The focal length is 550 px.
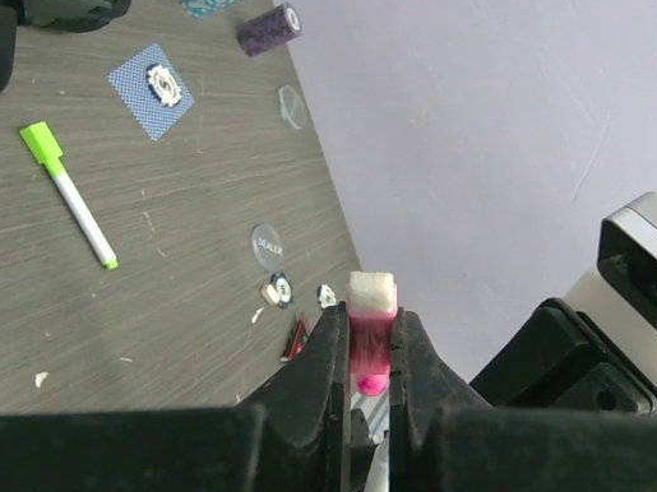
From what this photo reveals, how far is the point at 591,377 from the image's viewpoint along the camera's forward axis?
198mm

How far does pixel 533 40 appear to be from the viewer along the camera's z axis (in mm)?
684

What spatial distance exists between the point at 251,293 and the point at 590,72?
1.627 feet

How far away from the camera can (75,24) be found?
1.360ft

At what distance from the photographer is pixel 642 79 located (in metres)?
0.645

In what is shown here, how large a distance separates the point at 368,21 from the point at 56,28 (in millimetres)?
451

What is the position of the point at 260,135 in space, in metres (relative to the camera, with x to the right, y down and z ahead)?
(-0.077, -0.128, 0.650)

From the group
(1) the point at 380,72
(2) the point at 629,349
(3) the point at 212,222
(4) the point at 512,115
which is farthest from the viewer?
(1) the point at 380,72

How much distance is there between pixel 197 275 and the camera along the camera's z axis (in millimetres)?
489

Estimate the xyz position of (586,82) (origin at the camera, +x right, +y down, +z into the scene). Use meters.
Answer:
(0.325, -0.207, 0.669)

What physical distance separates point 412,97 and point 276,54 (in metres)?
0.192

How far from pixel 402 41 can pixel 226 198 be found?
360mm

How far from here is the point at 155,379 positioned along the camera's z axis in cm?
41.8

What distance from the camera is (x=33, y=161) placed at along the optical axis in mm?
379

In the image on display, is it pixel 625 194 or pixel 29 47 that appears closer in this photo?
pixel 29 47

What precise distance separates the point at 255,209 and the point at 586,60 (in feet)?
1.473

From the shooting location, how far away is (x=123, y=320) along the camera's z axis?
406 mm

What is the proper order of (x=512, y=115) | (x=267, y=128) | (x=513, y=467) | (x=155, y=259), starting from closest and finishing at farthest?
(x=513, y=467), (x=155, y=259), (x=267, y=128), (x=512, y=115)

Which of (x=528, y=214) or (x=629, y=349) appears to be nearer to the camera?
(x=629, y=349)

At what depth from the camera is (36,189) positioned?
374mm

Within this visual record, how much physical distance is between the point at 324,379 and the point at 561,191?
2.273ft

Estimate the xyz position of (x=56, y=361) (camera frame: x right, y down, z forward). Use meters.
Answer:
(-0.167, 0.072, 0.354)

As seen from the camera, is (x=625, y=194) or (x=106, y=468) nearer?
(x=106, y=468)
